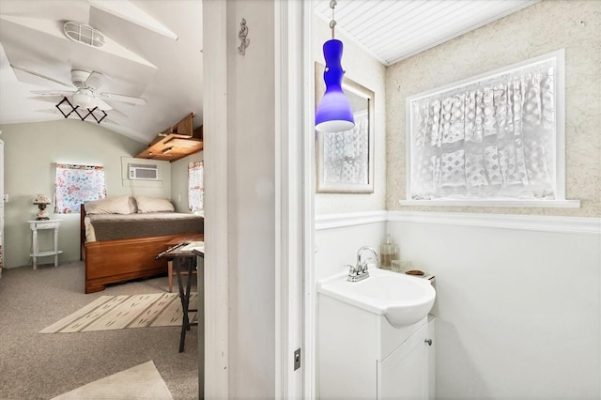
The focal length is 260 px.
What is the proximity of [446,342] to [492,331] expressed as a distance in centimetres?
27

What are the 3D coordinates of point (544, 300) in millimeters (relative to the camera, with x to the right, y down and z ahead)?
(1263, 523, 1339)

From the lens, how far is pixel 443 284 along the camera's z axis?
5.53 ft

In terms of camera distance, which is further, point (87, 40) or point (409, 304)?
point (87, 40)

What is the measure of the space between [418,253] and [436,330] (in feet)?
1.65

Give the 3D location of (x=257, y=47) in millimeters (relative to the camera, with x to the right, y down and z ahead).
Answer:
(-127, -454, 769)

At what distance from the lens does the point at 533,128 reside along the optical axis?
55.2 inches

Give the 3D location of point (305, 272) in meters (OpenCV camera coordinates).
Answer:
(0.01, 0.20, 0.71)

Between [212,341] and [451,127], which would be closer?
[212,341]

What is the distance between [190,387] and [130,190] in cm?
550

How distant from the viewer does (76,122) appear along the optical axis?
17.1ft

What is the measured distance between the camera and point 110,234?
3.38 m

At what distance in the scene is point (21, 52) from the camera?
8.34 feet

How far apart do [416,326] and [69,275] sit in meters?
5.01

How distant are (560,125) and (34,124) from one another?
7163mm

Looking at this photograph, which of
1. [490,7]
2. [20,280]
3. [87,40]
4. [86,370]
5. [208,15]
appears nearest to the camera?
[208,15]

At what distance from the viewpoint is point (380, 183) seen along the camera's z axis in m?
1.93

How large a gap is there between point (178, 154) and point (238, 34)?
513 centimetres

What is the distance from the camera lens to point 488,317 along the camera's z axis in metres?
1.50

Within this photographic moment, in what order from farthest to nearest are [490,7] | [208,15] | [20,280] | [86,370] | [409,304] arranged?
[20,280], [86,370], [490,7], [409,304], [208,15]

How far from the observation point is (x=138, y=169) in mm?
5984

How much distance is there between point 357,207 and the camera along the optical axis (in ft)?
5.65

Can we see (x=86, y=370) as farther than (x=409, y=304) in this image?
Yes
